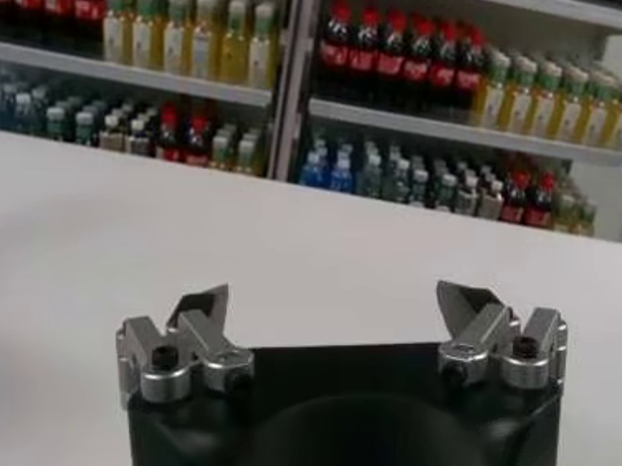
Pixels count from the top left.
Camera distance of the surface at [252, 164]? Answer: 149.7 cm.
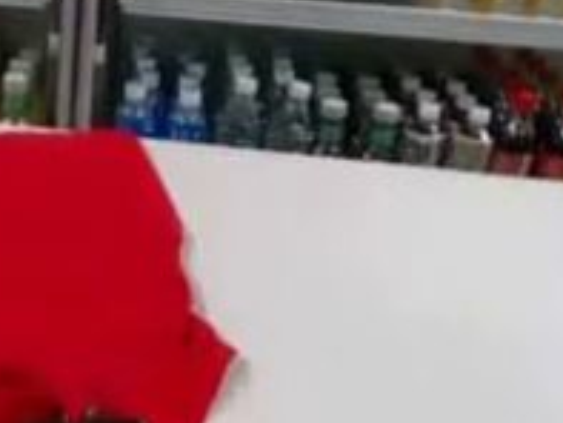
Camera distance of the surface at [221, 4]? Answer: 136.9 cm.
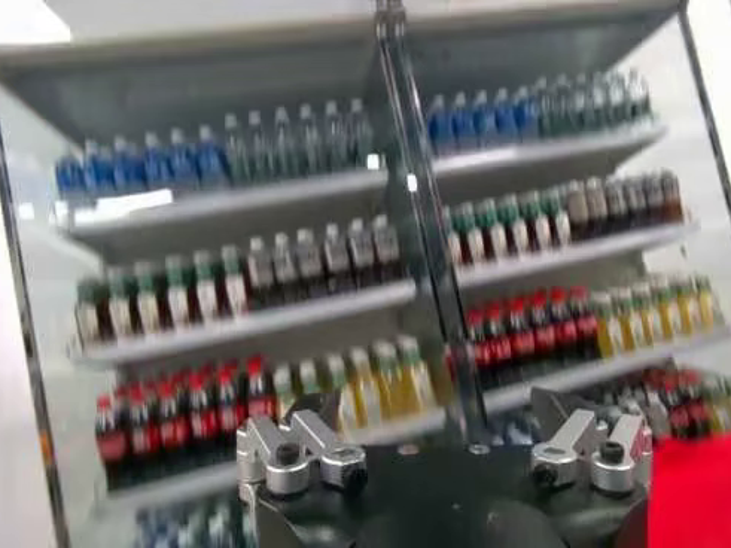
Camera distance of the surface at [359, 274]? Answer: 103.7 cm.
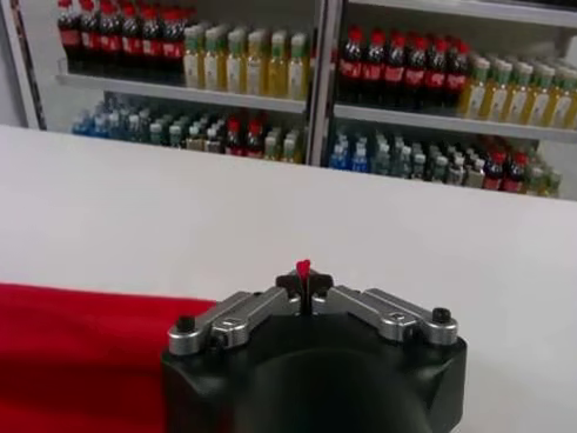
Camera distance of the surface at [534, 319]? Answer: 33.8 cm.
